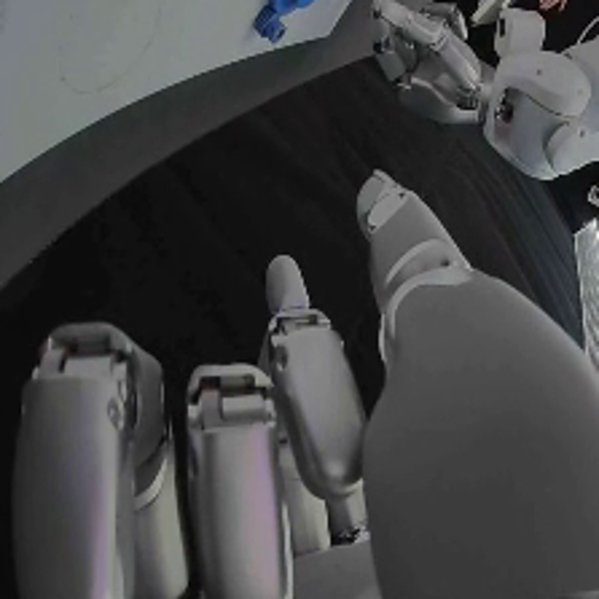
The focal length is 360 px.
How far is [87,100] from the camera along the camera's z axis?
18.4cm

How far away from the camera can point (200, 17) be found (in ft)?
0.70

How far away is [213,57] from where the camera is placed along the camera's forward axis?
26.2 cm

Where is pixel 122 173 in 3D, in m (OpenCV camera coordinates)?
(-0.151, -0.084, 0.287)

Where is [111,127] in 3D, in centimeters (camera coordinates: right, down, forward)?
(-13.8, -9.8, 23.8)

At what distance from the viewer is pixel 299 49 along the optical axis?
1.323 feet

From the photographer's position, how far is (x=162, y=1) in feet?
0.58

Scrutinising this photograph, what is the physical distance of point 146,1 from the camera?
0.17 meters

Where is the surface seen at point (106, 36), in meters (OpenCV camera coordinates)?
(-0.105, -0.108, 0.162)

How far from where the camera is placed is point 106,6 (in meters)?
0.15

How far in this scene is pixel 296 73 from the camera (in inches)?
17.88

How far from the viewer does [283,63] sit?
39.9 cm

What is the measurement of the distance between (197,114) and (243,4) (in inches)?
4.39
